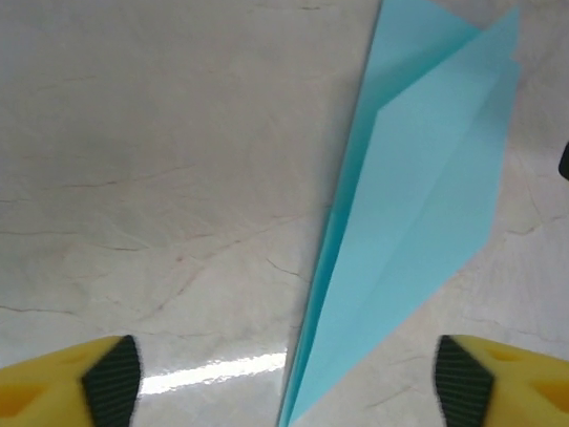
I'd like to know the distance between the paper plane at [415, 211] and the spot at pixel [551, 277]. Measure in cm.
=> Approximately 12.0 cm.
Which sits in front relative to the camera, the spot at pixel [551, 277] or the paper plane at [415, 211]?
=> The paper plane at [415, 211] is nearer.
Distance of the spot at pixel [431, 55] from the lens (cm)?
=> About 19.1 cm from the camera.
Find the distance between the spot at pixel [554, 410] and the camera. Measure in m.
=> About 0.062 m.
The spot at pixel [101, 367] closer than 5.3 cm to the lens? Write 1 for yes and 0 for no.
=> 0
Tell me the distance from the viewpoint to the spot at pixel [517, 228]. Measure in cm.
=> Roughly 23.0 cm.
